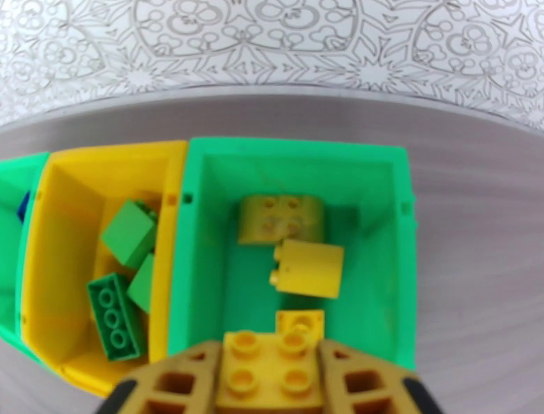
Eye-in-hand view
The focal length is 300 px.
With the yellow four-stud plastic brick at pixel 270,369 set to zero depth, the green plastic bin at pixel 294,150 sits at 0.07 m.
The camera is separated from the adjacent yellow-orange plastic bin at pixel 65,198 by 0.18 m.
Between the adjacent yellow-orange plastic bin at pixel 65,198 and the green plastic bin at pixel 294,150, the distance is 0.17 m.
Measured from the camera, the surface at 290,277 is 0.17 m away.
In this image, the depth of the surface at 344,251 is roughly 0.21 m.
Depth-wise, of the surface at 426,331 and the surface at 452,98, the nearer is the surface at 426,331.
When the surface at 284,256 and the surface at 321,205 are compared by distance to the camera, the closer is the surface at 284,256.
